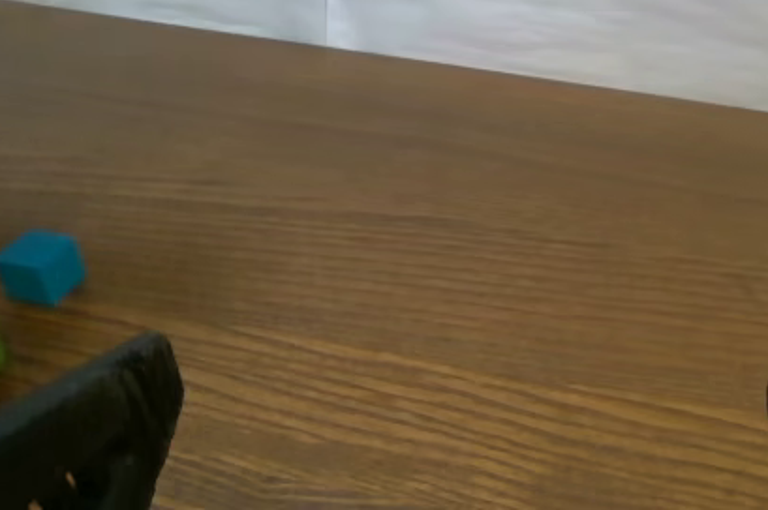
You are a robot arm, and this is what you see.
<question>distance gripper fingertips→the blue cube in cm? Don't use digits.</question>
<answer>Thirty-one centimetres</answer>
